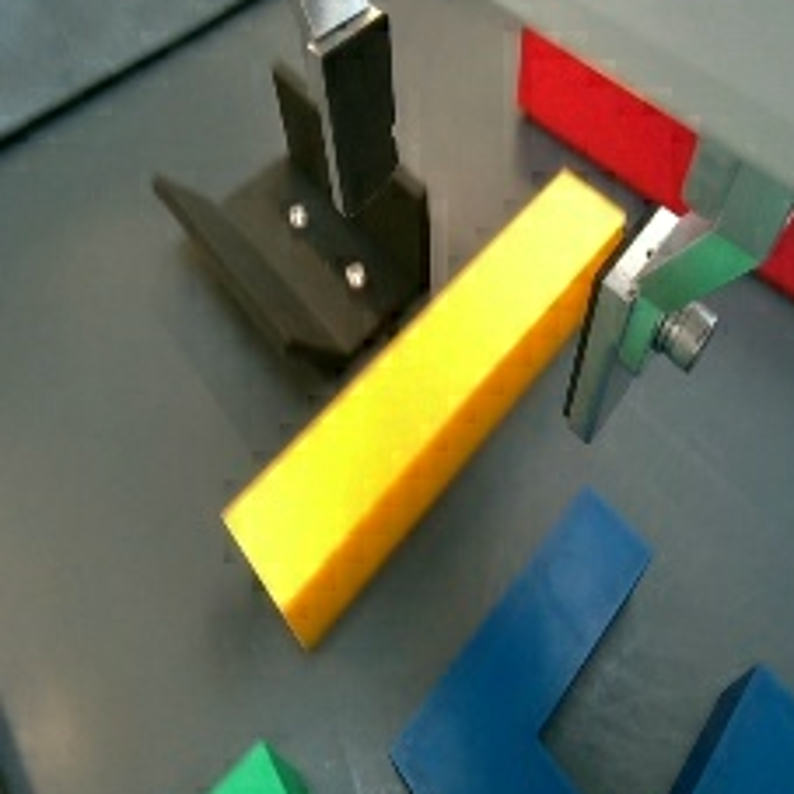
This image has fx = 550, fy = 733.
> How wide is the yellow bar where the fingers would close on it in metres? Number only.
0.052
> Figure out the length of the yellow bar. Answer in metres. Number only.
0.199
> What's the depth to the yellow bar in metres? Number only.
0.192
